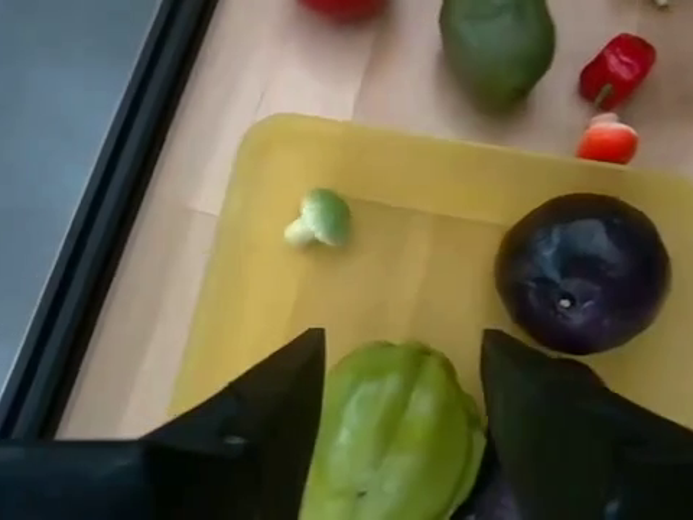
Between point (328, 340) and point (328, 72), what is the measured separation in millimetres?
151

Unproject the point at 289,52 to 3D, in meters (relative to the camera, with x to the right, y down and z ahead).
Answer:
(-0.033, -0.121, 0.275)

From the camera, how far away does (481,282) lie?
0.768 feet

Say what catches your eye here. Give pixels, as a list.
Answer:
- yellow basket [260,188]

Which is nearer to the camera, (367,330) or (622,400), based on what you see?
(622,400)

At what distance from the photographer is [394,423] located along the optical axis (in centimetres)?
17.0

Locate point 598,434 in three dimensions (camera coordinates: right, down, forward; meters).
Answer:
(0.033, 0.023, 0.059)

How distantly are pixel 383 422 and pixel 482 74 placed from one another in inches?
6.61

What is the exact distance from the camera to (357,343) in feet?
0.771

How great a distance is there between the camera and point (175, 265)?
0.840 ft

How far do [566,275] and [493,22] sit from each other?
12.5 centimetres

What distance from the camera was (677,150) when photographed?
0.773 feet

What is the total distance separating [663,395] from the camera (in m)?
0.213

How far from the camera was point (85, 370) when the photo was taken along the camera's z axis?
0.249 meters

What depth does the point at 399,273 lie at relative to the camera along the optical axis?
9.46 inches

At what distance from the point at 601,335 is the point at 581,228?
0.043m

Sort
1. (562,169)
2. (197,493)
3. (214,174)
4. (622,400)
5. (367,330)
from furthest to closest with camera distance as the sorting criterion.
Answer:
(214,174) > (367,330) > (562,169) > (622,400) > (197,493)

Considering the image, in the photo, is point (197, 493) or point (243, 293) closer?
point (197, 493)
